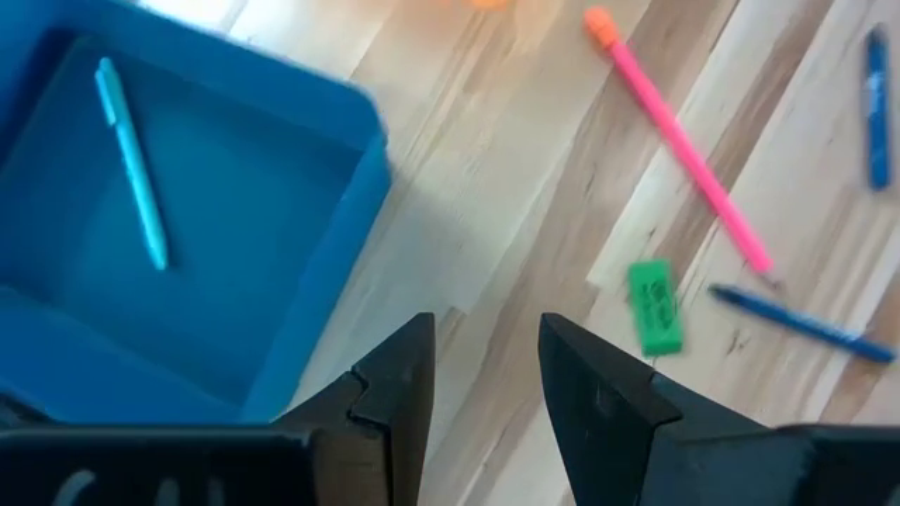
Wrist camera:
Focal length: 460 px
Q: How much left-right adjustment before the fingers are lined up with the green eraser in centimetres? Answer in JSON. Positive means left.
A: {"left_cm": -9.4}
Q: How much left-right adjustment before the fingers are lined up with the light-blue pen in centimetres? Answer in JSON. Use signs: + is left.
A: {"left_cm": 20.2}
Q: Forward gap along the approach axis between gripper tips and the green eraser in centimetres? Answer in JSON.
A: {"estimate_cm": 11.6}
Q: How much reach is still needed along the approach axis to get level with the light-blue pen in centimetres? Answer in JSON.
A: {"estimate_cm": 17.5}
